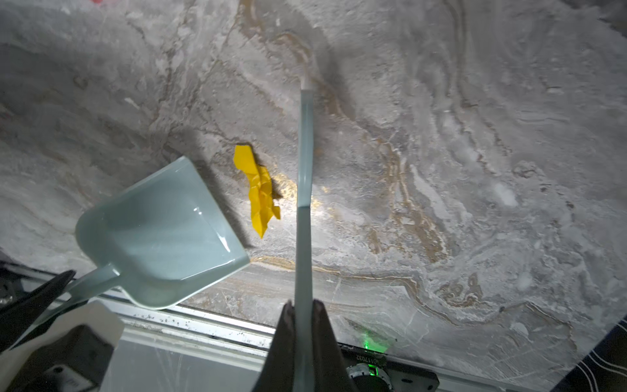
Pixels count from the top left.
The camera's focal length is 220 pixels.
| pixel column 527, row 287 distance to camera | 25.4 centimetres |
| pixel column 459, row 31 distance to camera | 17.7 centimetres |
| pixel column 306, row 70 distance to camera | 19.5 centimetres |
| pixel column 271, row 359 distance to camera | 6.5 centimetres |
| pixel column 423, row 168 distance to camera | 21.7 centimetres |
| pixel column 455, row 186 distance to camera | 22.0 centimetres |
